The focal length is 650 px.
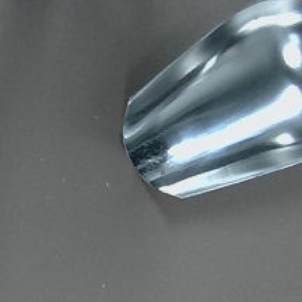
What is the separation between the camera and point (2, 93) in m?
0.399

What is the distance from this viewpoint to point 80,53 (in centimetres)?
41.0

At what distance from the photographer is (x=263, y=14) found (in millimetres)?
394

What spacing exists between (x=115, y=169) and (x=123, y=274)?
65 millimetres

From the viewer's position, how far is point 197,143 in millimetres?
395

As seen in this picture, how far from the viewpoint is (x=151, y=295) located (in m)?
0.400

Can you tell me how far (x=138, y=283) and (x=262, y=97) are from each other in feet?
0.444

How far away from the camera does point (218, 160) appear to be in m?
0.396

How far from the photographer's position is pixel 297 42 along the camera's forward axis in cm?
39.9

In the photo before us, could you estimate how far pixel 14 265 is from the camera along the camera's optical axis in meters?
0.388

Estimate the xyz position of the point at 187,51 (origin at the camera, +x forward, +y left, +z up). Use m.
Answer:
(0.392, -0.022, 0.060)

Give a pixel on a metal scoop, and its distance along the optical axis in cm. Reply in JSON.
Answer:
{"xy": [260, 104], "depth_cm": 39.8}

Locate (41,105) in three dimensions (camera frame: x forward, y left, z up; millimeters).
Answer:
(402, 69, 29)

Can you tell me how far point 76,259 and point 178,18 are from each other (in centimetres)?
16.7
